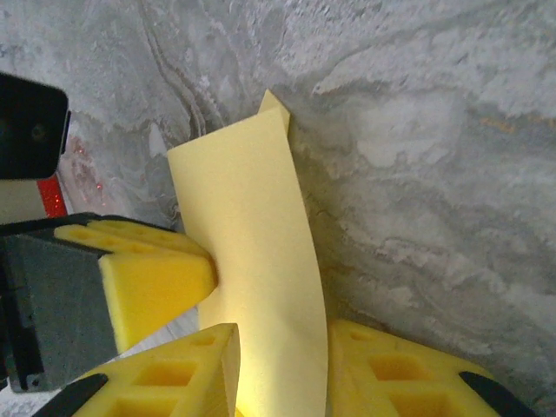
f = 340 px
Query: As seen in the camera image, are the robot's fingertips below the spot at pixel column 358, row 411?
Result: No.
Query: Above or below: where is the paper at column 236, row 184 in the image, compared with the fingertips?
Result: Above.
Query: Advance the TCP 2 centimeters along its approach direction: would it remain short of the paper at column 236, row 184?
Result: Yes.
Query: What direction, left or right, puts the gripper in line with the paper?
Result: left
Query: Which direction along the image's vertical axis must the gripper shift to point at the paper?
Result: up
